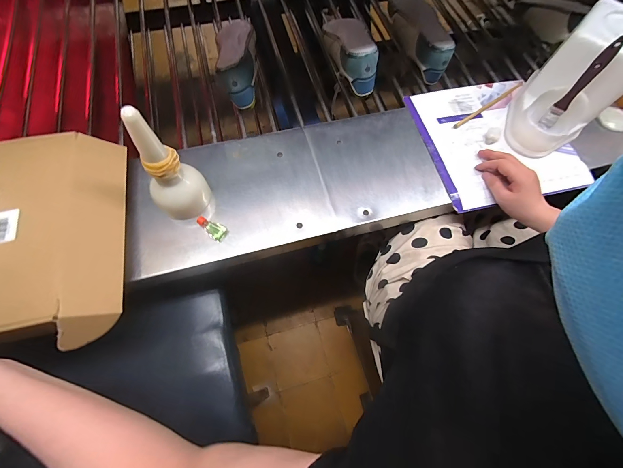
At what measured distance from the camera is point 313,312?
3.689ft

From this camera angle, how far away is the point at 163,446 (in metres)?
0.270

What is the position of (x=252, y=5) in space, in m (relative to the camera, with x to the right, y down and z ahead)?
(-0.227, -0.881, 1.082)

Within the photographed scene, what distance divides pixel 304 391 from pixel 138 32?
1.448m

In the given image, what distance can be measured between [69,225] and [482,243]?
2.449 feet

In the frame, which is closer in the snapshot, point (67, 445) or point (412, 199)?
point (67, 445)

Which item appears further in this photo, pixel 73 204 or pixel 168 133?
pixel 168 133

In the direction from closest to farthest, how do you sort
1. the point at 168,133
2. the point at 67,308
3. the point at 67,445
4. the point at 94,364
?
the point at 67,445 → the point at 67,308 → the point at 94,364 → the point at 168,133

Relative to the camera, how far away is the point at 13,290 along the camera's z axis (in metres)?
0.358

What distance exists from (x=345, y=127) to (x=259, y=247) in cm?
30.6

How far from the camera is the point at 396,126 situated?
58.9 centimetres

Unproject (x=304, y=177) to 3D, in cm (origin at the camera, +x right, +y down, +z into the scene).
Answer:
(-1.3, -10.6, 52.8)

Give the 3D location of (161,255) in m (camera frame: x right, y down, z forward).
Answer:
(-0.249, 0.035, 0.465)

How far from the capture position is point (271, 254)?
49.9cm

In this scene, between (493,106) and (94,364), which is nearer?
(94,364)

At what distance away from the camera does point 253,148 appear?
0.549m

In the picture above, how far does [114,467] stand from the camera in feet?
0.817

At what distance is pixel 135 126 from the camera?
1.115ft

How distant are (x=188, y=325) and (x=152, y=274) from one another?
15.7 cm

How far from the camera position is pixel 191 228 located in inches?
19.13

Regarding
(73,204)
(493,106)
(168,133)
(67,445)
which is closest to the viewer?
(67,445)

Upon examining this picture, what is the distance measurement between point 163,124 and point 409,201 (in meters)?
1.173

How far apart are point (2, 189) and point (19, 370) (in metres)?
0.275
